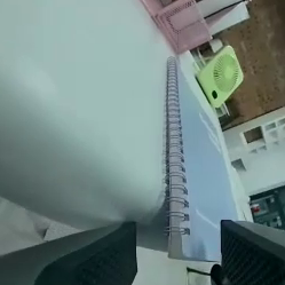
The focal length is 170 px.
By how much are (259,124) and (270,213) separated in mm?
2074

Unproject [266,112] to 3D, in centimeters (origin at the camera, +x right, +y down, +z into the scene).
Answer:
(264.8, -64.9, 310.2)

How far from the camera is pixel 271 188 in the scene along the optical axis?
324.6 centimetres

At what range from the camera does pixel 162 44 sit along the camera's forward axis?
27.3cm

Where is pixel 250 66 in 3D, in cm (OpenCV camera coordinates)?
(186.6, -136.6, 252.5)

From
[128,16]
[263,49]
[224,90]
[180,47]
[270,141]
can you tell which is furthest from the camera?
[270,141]

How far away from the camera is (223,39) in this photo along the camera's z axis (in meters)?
2.314

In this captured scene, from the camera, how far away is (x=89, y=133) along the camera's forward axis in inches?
3.41

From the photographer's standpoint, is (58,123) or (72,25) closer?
(58,123)

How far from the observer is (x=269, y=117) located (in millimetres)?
2976

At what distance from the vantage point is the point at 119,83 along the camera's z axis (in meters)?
0.125

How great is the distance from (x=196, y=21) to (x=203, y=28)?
1.8cm

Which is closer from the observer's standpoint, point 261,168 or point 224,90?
point 224,90

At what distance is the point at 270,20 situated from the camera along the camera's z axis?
187.8 cm

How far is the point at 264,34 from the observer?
2070 millimetres

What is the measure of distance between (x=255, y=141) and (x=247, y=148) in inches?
10.39

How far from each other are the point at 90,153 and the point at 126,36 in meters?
0.140
